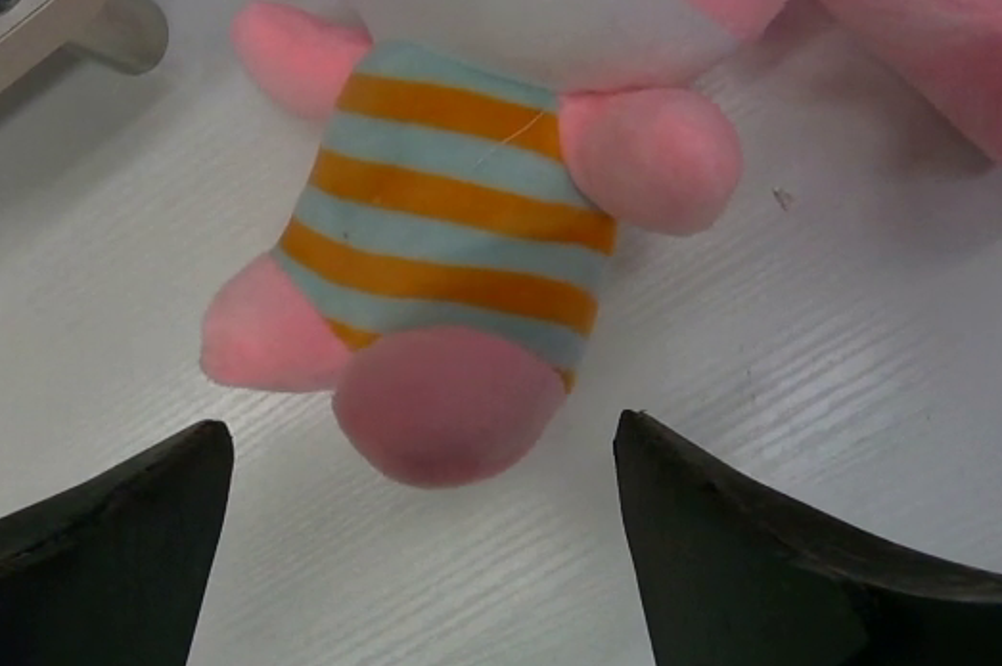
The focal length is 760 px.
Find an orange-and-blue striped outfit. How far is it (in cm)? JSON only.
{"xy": [441, 213], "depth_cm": 15.7}
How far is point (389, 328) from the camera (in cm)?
16.3
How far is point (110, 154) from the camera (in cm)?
23.8
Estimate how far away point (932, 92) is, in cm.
17.7
